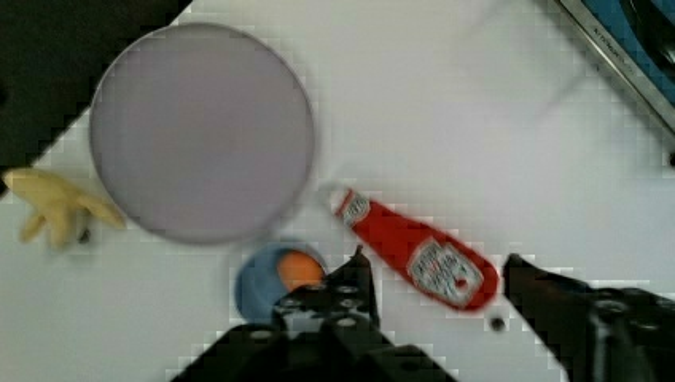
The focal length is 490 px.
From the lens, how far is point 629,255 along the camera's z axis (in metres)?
0.567

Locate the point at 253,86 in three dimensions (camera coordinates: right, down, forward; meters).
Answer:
(-0.103, -0.109, 0.547)

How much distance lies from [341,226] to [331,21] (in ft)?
0.797

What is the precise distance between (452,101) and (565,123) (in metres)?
0.133

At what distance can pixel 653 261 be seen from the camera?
567 millimetres

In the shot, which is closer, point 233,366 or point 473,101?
point 233,366

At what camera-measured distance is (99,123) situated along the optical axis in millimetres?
523

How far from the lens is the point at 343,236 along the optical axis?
1.874 feet

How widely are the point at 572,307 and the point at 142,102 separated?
0.500 meters

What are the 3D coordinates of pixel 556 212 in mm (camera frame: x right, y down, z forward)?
(242, 33, 570)

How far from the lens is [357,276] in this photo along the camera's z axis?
0.141 m

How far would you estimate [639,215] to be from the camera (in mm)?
570

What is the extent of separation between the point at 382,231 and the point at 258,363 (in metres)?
0.433

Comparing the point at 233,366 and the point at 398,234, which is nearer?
the point at 233,366

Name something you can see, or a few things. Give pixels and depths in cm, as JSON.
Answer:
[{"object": "Ketchup", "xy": [417, 257], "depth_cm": 50.9}]

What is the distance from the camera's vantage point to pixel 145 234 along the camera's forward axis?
22.25 inches

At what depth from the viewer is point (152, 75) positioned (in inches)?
20.71
